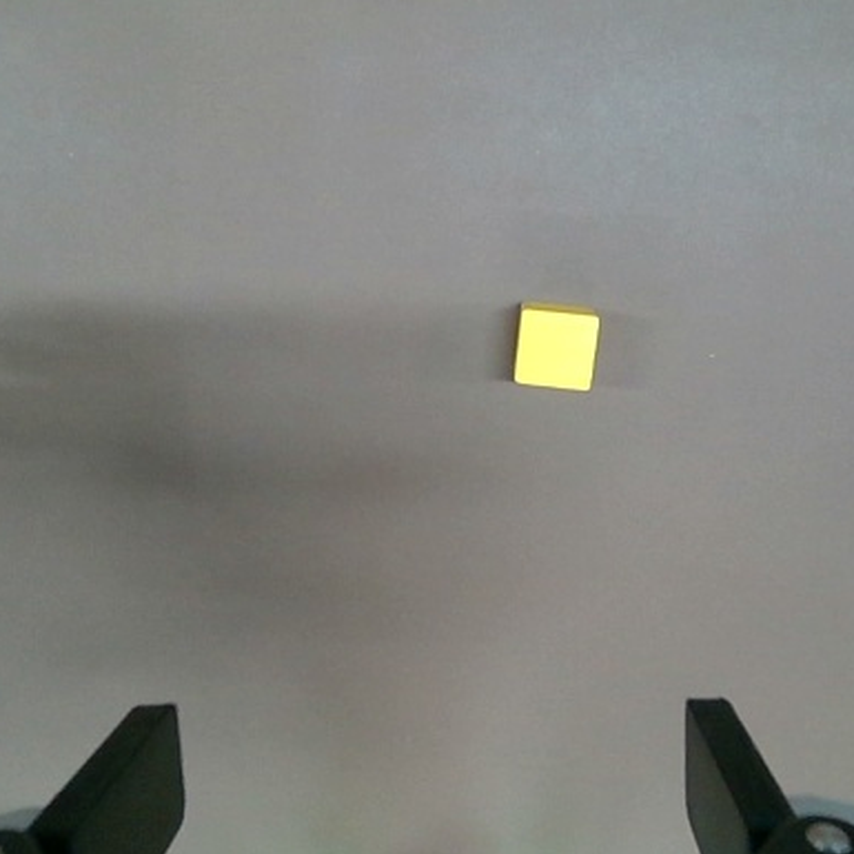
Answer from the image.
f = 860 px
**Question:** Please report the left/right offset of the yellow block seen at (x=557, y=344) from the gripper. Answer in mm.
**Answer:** Right 57 mm

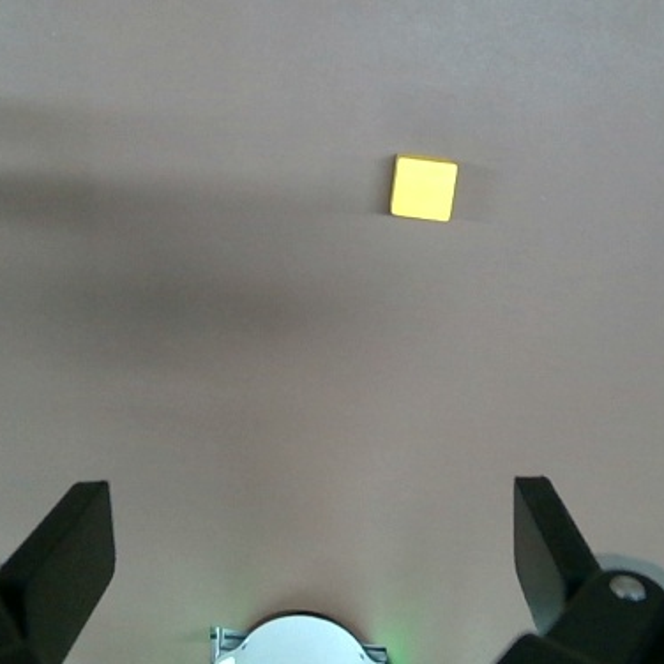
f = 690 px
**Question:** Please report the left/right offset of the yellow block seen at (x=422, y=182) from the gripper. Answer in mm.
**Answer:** Right 68 mm

